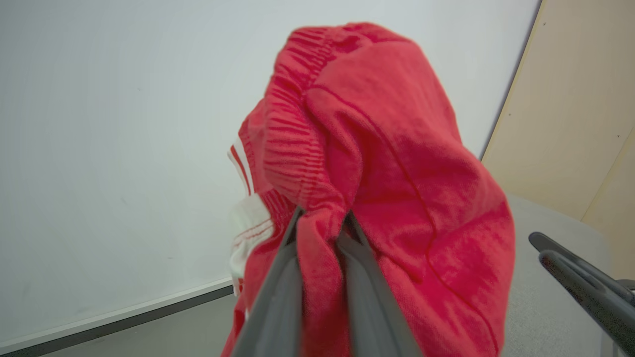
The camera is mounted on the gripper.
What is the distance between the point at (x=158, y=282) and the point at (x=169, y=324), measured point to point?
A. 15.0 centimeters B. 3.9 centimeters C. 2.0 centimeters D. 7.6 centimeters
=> A
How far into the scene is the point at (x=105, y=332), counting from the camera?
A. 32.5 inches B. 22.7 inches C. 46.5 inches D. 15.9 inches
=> B
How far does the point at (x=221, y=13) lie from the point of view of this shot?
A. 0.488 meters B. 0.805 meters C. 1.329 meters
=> A
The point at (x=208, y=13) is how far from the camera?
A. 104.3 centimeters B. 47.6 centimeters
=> B
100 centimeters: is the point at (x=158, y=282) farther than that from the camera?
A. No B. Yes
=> A
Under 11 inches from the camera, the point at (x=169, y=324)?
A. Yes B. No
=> B
